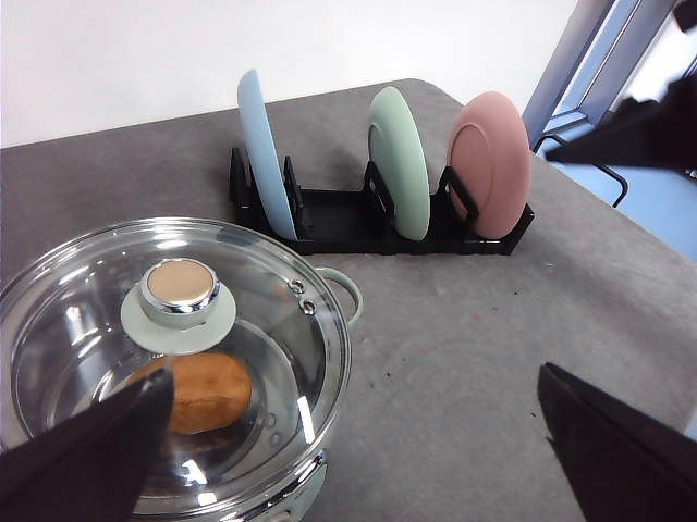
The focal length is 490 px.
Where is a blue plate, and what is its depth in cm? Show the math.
Position in the image: (251, 100)
Edge pixels: (243, 76), (282, 236)
Apparent span = sqrt((282 - 243)^2 + (236 - 76)^2) = 165 px
True span: about 17.7 cm
Depth = focal length * true span / apparent span = 490 * 17.7 / 165 = 52.6 cm
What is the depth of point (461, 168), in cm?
71.7
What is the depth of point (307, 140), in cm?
84.7
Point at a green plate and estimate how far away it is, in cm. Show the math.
Position in the image: (395, 149)
Edge pixels: (380, 92), (417, 239)
Apparent span = sqrt((417 - 380)^2 + (239 - 92)^2) = 152 px
True span: about 19.1 cm
Depth = focal length * true span / apparent span = 490 * 19.1 / 152 = 61.6 cm
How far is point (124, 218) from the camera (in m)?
0.613
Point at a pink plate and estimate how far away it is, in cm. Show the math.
Position in the image: (487, 151)
Edge pixels: (469, 102), (516, 221)
Apparent span = sqrt((516 - 469)^2 + (221 - 102)^2) = 128 px
True span: about 17.3 cm
Depth = focal length * true span / apparent span = 490 * 17.3 / 128 = 66.2 cm
